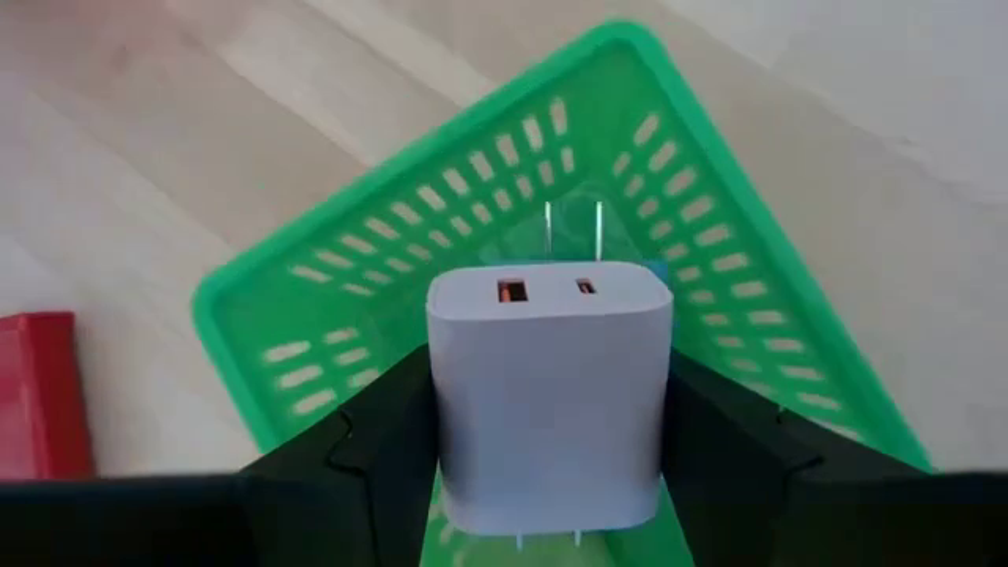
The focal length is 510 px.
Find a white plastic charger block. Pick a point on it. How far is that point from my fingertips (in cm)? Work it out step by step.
Where the fingertips would meet: at (551, 367), depth ≈ 10.9 cm
White plastic charger block: at (552, 331), depth ≈ 8.0 cm
Ahead = object depth - fingertip depth = 8.0 - 10.9 = -2.9 cm
Right of the fingertips ≈ -0.3 cm
Down from the fingertips ≈ -1.1 cm
Total distance = sqrt(ahead^2 + right^2 + down^2) = sqrt((-2.9)^2 + (-0.3)^2 + (-1.1)^2) = 3.1 cm
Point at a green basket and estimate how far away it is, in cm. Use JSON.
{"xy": [578, 170], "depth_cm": 14.2}
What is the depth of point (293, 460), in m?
0.061
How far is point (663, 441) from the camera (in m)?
0.093
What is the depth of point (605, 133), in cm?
12.6
